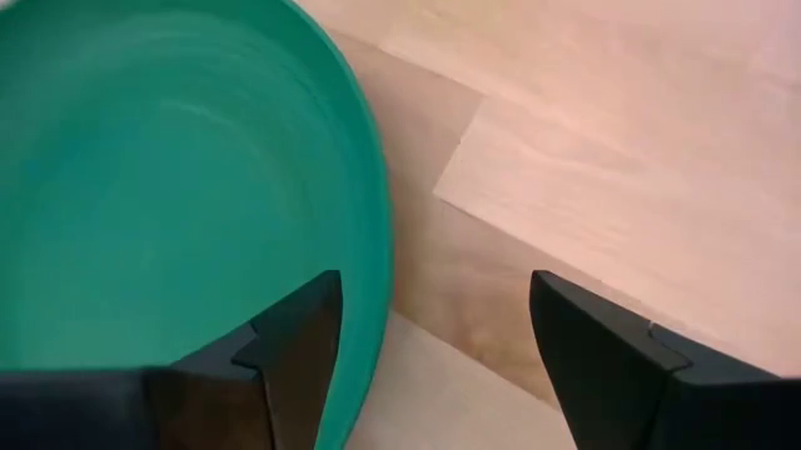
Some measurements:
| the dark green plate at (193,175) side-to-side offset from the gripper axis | 10.5 centimetres left |
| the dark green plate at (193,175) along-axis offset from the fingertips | 8.4 centimetres |
